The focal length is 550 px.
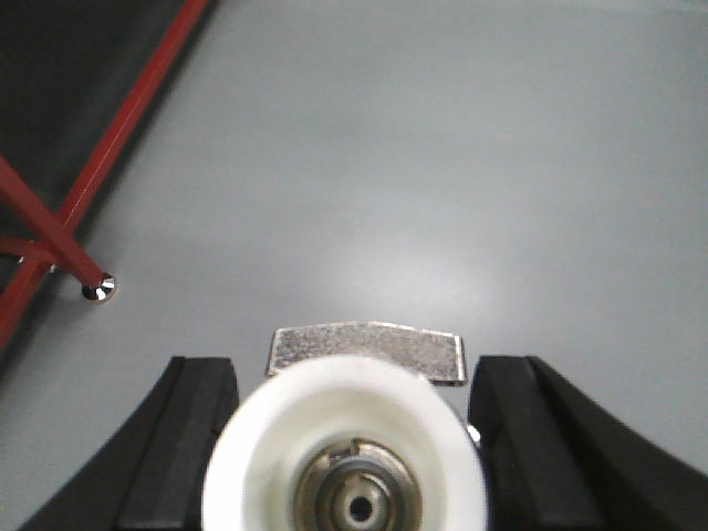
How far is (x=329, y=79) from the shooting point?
1.686 meters

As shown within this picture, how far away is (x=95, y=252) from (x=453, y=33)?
125.9 cm

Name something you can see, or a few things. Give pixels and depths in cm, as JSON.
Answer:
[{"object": "matching valve", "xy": [345, 448], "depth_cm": 20.2}]

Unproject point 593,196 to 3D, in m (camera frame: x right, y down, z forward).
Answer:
(0.627, -0.134, 1.439)

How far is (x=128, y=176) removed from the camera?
1501 mm

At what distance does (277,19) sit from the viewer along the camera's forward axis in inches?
72.24

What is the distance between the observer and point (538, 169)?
148.7 cm

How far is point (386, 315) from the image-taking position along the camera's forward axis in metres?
1.278

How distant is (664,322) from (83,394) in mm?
1299

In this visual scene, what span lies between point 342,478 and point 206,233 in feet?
4.165

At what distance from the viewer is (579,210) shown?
1418 millimetres

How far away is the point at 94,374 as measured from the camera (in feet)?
3.989

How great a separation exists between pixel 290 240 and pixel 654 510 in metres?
1.318

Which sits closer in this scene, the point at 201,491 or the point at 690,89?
the point at 201,491

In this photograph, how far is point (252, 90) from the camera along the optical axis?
1.667 metres

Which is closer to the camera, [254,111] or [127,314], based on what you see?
[127,314]

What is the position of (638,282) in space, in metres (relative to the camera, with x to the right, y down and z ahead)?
(0.677, 0.084, 1.311)

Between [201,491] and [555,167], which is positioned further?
[555,167]
